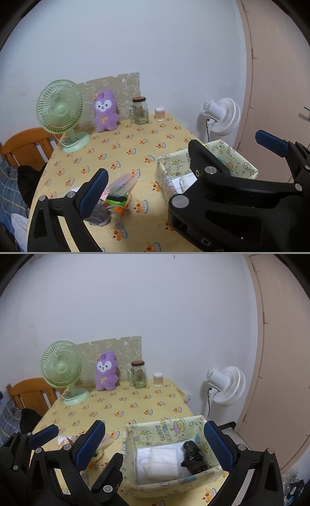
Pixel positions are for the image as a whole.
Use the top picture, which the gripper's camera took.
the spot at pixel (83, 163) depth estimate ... 0.38 m
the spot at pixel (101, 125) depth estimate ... 0.58 m
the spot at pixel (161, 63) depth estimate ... 0.63 m
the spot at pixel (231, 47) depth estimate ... 0.68 m
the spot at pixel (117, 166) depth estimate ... 0.38 m
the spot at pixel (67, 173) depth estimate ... 0.34 m
